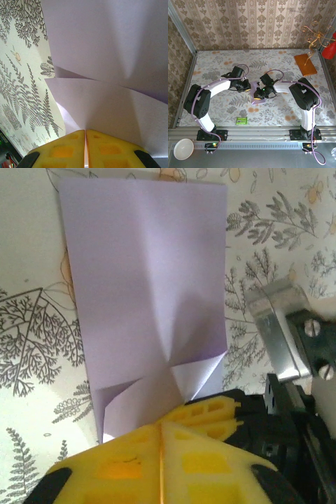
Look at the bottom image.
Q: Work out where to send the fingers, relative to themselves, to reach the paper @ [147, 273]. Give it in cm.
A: left by 0.7 cm; up by 4.0 cm; forward by 7.1 cm
